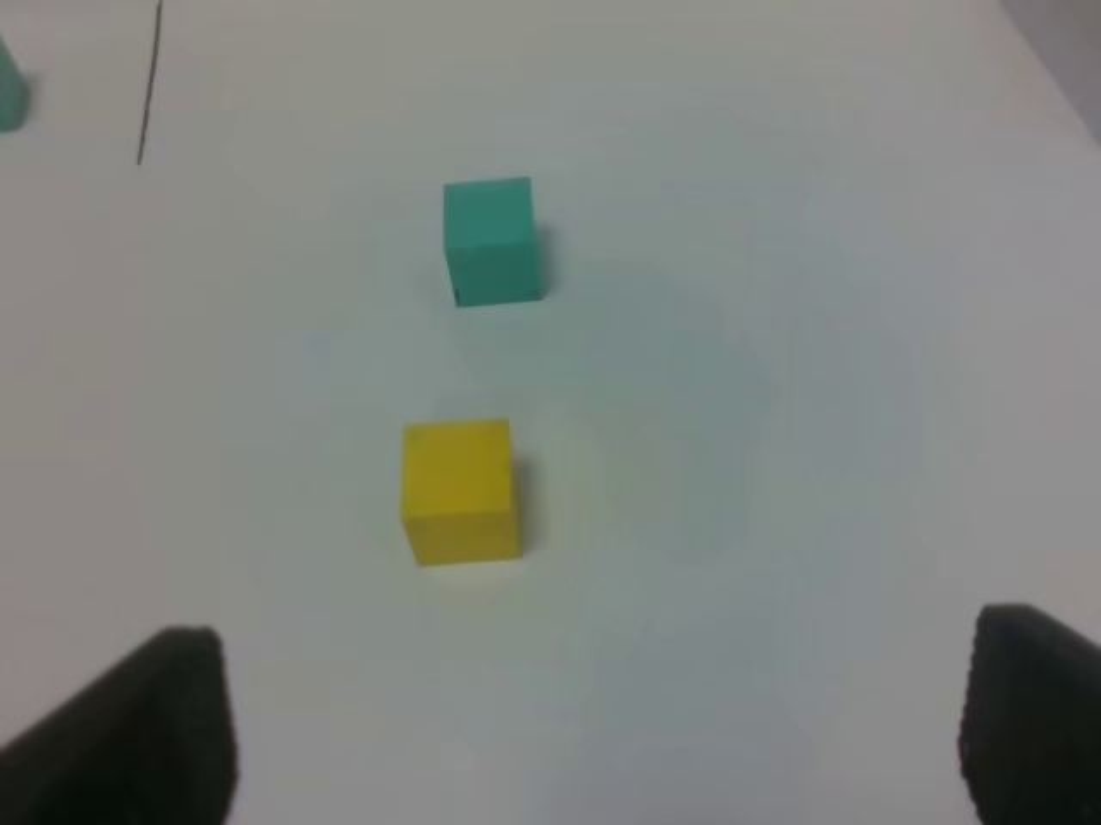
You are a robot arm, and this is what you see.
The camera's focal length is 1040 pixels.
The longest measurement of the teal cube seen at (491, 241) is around 54 millimeters.
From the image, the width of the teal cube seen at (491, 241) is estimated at 37 millimeters.
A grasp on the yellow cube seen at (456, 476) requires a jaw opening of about 39 millimeters.
